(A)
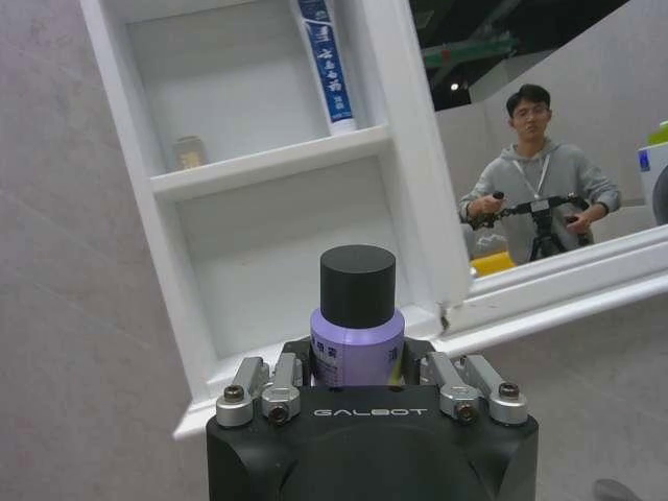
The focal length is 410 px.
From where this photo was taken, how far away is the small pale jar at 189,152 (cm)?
43.2cm
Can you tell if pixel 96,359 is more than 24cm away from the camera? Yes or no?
yes
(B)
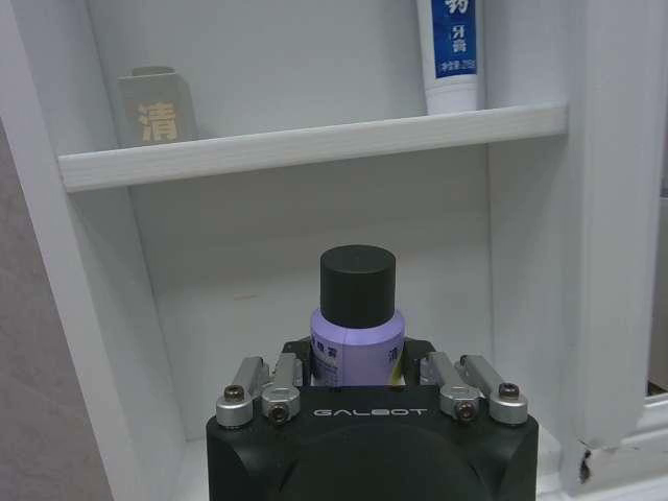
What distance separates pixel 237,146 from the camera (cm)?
19.6cm
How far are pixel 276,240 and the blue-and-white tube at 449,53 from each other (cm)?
16.2cm
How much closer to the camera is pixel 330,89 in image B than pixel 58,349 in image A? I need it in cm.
21.0cm
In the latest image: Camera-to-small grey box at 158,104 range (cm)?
21.5cm
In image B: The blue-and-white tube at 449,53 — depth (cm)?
24.0cm
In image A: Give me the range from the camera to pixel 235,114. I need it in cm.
47.3cm
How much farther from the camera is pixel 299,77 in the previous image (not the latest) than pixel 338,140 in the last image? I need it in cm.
27.8cm
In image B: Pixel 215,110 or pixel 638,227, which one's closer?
pixel 638,227
